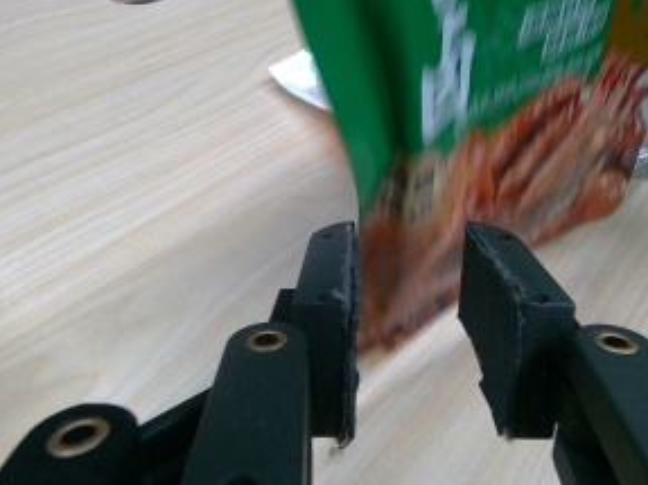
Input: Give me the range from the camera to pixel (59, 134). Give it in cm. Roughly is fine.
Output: That's 29 cm.
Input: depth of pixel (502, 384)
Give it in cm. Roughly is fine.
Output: Roughly 8 cm.
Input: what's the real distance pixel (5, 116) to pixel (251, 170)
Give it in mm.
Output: About 151 mm, straight-line.
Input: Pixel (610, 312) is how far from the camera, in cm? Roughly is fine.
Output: 22 cm, roughly.
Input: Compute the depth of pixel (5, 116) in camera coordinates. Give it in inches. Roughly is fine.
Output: Approximately 12 in.
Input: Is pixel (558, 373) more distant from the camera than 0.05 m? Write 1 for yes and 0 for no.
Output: 1
